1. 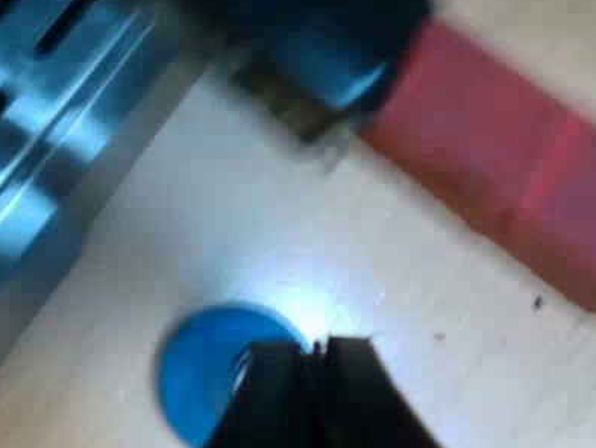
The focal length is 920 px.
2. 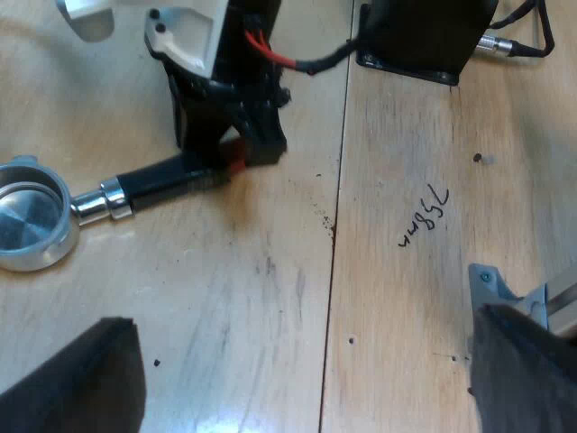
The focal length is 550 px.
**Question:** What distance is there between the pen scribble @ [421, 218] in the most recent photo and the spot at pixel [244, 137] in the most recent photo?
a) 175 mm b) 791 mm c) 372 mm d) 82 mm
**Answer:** a

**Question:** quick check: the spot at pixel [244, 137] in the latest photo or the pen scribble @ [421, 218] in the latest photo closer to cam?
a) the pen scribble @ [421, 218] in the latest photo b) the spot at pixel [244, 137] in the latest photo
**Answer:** b

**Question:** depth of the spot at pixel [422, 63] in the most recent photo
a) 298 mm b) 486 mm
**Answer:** b

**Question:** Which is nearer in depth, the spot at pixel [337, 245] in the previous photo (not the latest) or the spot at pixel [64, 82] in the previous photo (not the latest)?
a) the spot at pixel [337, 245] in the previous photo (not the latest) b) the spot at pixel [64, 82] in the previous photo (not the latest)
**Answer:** b

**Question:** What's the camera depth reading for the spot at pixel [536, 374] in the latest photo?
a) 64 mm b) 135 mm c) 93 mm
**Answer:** c

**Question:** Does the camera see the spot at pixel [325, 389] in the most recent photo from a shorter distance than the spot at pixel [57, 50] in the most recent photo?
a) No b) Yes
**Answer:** b

